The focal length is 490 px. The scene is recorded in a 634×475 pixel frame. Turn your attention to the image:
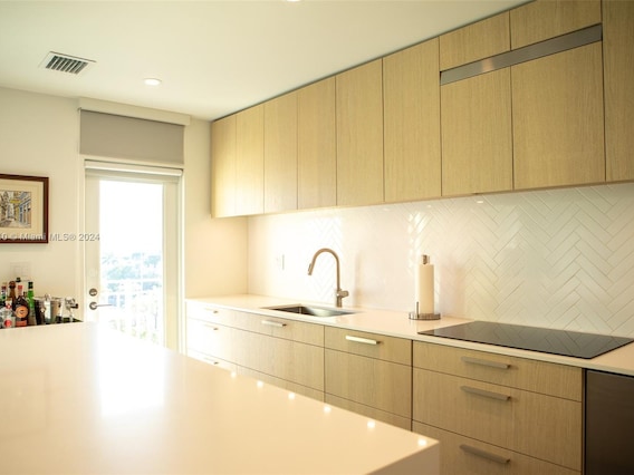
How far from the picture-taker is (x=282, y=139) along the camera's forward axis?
347 centimetres

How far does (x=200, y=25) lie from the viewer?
2.41m

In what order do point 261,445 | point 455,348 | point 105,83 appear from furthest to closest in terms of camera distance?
1. point 105,83
2. point 455,348
3. point 261,445

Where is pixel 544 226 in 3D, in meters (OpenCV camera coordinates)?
(1.13, -0.05, 2.42)

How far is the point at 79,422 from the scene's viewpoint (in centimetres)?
104

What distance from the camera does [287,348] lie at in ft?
9.85

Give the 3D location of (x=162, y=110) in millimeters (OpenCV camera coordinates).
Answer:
(-1253, -1027, 3929)

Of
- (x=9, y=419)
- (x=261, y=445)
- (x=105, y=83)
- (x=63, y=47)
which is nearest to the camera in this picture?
(x=261, y=445)

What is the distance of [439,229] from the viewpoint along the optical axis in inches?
113

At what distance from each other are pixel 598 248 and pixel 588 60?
33.0 inches

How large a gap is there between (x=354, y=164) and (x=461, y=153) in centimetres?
73

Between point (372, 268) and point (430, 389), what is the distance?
1.19m

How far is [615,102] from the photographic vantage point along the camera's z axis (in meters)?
1.90

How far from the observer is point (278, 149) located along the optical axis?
138 inches

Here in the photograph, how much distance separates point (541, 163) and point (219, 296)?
117 inches

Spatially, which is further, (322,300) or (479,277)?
(322,300)

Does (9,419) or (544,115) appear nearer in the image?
(9,419)

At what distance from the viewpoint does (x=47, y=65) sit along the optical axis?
9.46 ft

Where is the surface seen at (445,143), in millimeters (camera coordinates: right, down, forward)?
(649, -475, 2450)

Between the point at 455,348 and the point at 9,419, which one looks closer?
the point at 9,419

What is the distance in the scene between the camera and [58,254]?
350 cm

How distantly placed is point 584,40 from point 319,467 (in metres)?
2.00

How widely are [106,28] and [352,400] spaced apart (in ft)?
7.52
